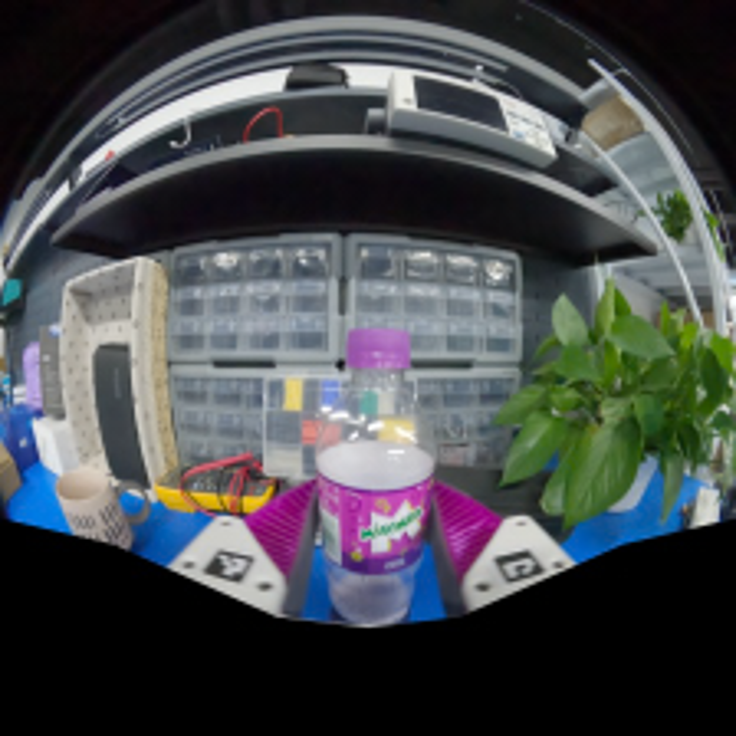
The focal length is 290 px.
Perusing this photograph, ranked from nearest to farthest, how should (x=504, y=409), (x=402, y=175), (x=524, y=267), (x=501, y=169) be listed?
(x=501, y=169), (x=402, y=175), (x=504, y=409), (x=524, y=267)

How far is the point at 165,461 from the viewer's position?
1.090ft

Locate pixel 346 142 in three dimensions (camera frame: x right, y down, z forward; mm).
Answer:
(-23, -231, 228)

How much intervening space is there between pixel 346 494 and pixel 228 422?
13.62 inches

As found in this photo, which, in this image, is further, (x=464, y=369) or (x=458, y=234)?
(x=458, y=234)

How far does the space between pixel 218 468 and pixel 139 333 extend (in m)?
0.214

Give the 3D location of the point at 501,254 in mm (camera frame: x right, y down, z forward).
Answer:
(204, -173, 387)

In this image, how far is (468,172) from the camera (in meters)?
0.260

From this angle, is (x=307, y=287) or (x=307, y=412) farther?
(x=307, y=287)

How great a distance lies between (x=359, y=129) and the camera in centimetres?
41.6

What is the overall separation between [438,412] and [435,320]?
135 millimetres

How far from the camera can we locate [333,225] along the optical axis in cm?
48.1

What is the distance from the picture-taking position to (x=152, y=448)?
30.3cm

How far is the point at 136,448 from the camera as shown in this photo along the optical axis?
11.42 inches

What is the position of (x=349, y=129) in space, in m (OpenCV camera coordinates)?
(-0.037, -0.463, 0.414)

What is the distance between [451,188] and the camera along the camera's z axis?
1.025 feet

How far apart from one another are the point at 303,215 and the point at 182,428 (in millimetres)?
404

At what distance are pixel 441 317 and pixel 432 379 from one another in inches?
3.57

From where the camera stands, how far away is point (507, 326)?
1.327 ft

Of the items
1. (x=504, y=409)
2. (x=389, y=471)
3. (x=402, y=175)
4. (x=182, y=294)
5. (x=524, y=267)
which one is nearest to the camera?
(x=389, y=471)

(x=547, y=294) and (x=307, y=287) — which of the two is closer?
(x=307, y=287)

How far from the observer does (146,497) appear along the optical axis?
9.20 inches

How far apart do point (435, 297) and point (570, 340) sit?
0.197 meters
